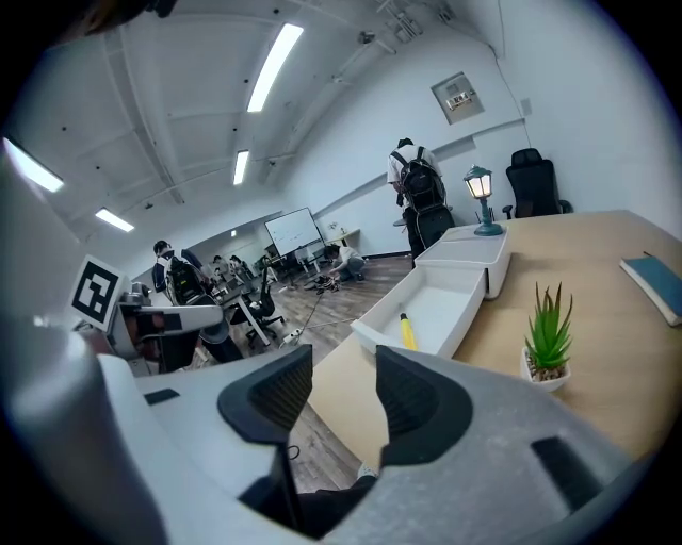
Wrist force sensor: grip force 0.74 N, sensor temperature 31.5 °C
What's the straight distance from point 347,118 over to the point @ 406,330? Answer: 3.23 metres.
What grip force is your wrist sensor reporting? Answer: 0.74 N
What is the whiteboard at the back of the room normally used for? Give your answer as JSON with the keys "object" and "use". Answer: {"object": "whiteboard", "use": "writing and drawing with erasable markers"}
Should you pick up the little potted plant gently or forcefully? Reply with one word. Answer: Gently
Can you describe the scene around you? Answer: I'm at a light wooden table holding a small potted plant, a lantern-style lamp, a blue book and an open white box with a yellow object in it. Behind it is a large white-walled room with a wood-look floor, office chairs, desks and a whiteboard. Several people are in the room, some of them wearing backpacks.
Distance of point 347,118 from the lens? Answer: 2.14 metres.
